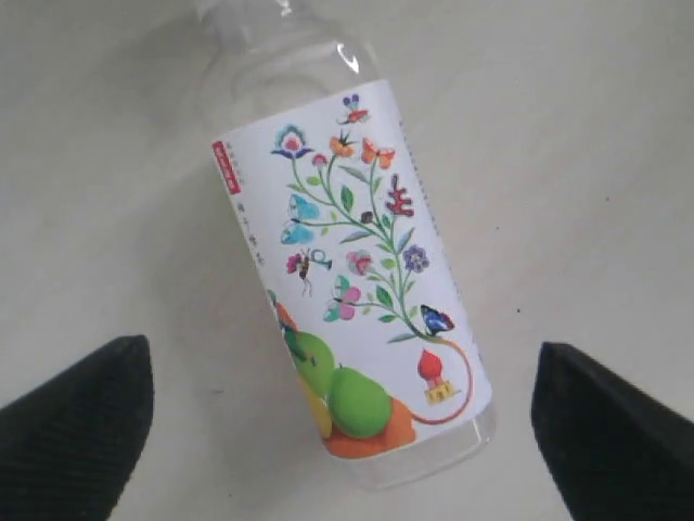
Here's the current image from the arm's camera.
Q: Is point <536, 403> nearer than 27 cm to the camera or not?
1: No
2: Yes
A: 2: Yes
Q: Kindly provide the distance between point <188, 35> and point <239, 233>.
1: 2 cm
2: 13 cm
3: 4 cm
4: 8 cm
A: 4: 8 cm
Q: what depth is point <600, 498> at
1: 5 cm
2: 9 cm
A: 2: 9 cm
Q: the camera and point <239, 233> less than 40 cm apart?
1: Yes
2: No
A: 1: Yes
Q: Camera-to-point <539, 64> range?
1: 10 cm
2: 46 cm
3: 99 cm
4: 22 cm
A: 4: 22 cm
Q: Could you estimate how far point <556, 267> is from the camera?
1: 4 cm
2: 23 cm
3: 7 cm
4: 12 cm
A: 2: 23 cm
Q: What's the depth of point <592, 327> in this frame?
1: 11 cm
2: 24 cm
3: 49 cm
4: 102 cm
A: 2: 24 cm
